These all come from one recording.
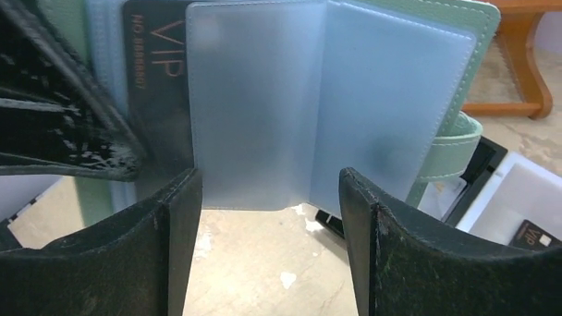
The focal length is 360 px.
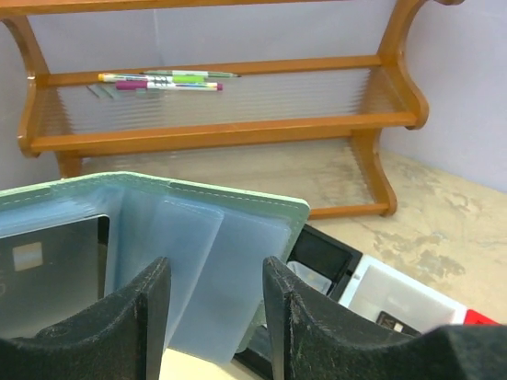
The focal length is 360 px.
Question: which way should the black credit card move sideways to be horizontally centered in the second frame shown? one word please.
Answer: right

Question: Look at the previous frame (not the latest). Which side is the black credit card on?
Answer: left

